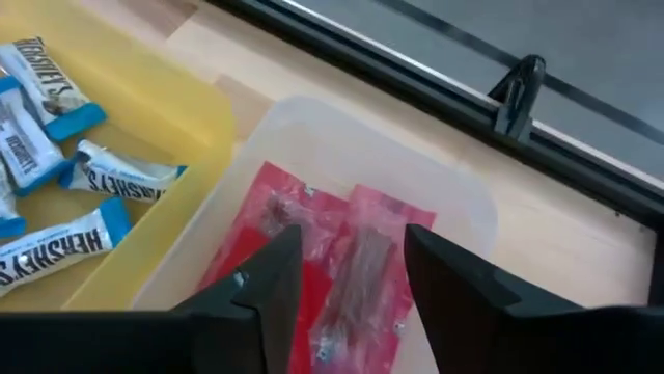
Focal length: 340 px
- Quick sanity check: is the yellow bin at pixel (167, 126) closer than 140 mm to the end effector tips?
- No
